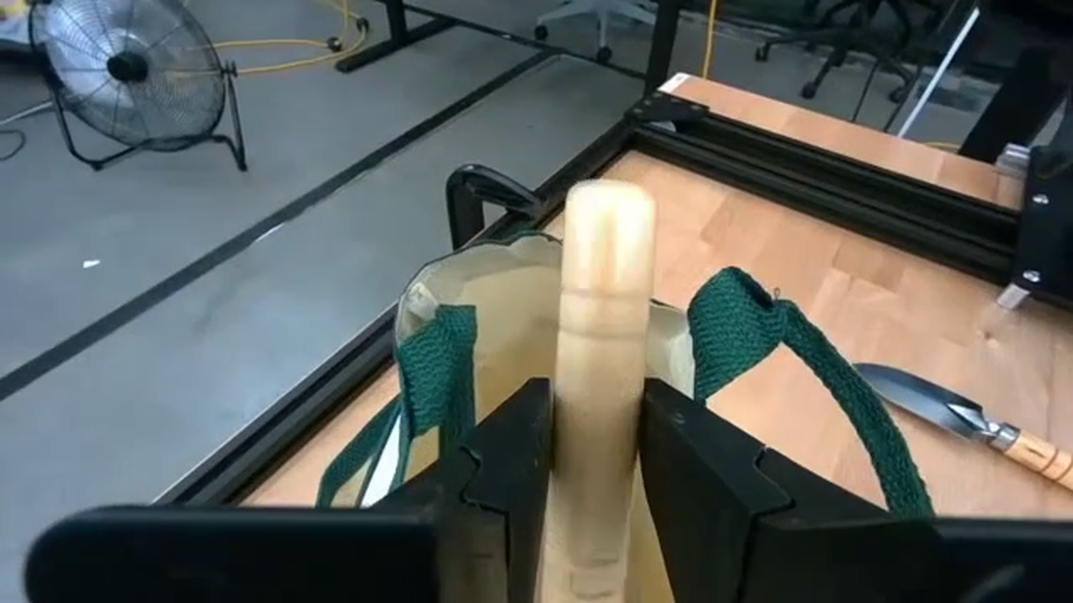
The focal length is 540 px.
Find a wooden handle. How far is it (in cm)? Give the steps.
Position in the image: (609, 240)
Edge pixels: (555, 390), (638, 395)
Apparent size = √((638 − 555)² + (395 − 390)²) = 83 px
Physical size ≈ 1.5 cm
Depth = focal length × physical size / apparent size = 540 × 1.5 / 83 = 9.8 cm
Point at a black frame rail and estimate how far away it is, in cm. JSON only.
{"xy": [948, 226], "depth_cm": 41.2}
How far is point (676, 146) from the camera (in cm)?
47.6
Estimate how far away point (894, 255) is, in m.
0.41
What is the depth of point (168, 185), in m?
1.87
